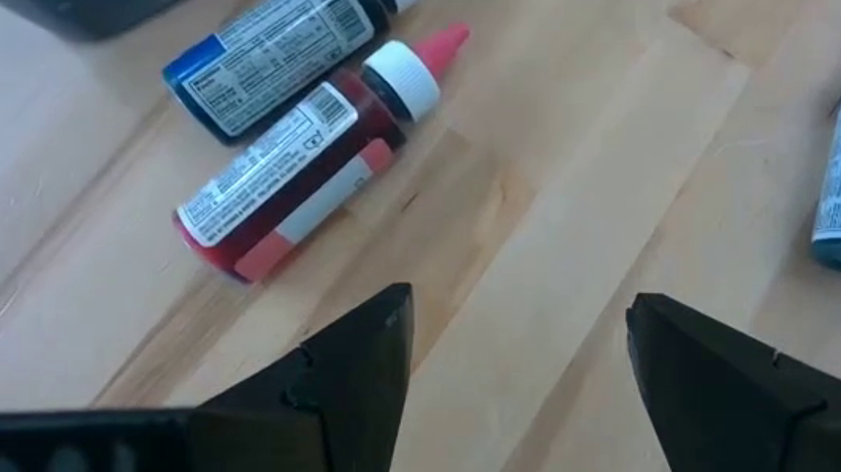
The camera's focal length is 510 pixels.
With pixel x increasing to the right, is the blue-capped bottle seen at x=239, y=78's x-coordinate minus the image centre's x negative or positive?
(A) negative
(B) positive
A
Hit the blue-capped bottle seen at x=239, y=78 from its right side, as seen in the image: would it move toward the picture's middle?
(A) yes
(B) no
B
